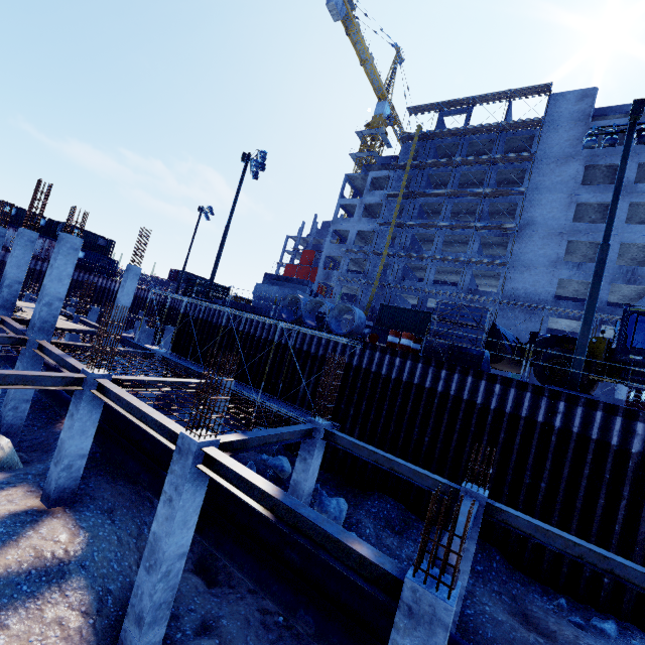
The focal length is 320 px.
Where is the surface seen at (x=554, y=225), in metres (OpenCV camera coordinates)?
(23.79, -9.96, 33.03)

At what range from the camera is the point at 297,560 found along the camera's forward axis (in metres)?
7.48

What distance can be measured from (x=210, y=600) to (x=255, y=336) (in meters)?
12.4

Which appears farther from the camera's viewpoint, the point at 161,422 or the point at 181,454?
the point at 161,422

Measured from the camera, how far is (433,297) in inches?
1492

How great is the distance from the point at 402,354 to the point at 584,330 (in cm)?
663

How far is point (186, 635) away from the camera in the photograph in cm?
747

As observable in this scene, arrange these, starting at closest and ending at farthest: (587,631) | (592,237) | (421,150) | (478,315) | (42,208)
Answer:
(587,631)
(478,315)
(42,208)
(592,237)
(421,150)

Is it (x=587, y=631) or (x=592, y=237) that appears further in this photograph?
(x=592, y=237)

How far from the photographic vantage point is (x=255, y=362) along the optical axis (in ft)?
61.1

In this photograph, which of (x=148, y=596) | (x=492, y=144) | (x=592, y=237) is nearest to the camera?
(x=148, y=596)

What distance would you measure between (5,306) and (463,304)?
68.5 ft

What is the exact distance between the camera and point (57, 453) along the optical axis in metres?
9.32

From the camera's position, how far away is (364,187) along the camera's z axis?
5031cm

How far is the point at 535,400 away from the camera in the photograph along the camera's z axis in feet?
38.3

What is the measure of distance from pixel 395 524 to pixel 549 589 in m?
5.01

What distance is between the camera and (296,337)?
1761 cm

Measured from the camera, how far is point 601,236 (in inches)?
1217

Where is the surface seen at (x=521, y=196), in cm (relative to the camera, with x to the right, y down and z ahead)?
(2172, -1380, 3519)

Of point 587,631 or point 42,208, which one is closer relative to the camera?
point 587,631

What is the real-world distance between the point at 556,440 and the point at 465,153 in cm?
3862

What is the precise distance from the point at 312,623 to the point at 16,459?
12105mm

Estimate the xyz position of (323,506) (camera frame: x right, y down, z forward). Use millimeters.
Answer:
(17, 6242, 10945)
